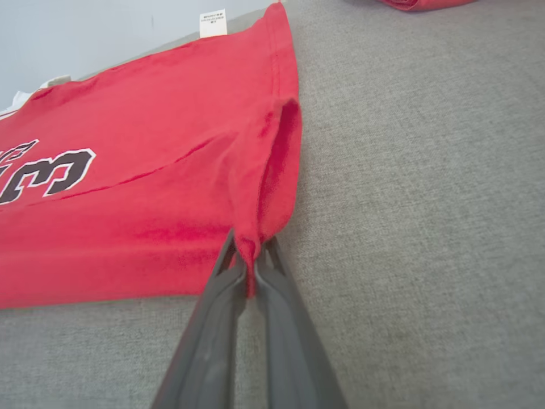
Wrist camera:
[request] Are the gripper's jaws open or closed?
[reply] Closed, pinching the fabric
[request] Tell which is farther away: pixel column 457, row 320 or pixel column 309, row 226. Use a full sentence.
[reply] Ranking pixel column 457, row 320 and pixel column 309, row 226 by depth, the farther comes out as pixel column 309, row 226.
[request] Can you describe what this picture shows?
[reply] A dark gripper holds the edge of a red piece of fabric with dark, white-outlined lettering, lying on a grey cloth-like surface.
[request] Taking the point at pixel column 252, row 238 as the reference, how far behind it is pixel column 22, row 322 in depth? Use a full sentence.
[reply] The distance from the camera to pixel column 22, row 322 exceeds that to the point at pixel column 252, row 238 by 3.5 cm.
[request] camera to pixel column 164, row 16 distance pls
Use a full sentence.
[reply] The picture puts pixel column 164, row 16 at a depth of 49.1 cm.
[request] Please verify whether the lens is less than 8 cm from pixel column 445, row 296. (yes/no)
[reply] no
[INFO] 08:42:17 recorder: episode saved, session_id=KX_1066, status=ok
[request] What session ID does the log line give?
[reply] The session ID is KX_1066.
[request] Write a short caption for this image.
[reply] Gripper pinching red fabric
